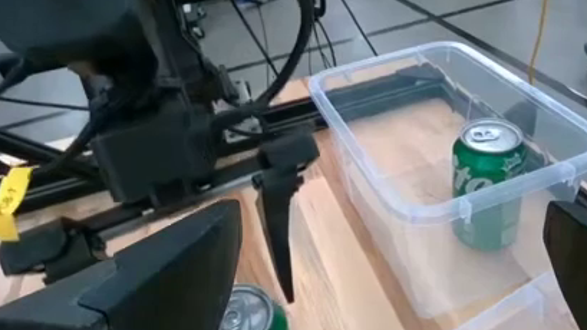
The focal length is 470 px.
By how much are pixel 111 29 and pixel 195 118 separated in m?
0.057

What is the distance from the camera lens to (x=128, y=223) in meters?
0.285

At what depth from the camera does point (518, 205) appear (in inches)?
13.65

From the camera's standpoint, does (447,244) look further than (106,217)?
Yes

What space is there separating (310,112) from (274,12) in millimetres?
3151

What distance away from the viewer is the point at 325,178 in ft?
1.970

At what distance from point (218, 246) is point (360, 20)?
11.642 feet

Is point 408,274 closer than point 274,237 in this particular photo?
No

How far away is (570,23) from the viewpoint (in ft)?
9.481

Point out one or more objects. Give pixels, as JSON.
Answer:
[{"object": "binned green can", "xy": [487, 181]}]

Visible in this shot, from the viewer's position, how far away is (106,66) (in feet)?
0.805

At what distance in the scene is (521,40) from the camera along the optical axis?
2.750m

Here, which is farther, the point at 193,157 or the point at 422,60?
the point at 422,60

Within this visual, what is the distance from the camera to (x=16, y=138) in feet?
1.962

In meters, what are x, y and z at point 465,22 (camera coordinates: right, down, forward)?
(1.223, -1.013, 3.126)

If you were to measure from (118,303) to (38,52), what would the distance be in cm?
18.8

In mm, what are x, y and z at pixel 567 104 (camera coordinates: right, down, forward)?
(1371, -303, 2158)

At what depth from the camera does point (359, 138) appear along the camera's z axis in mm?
658
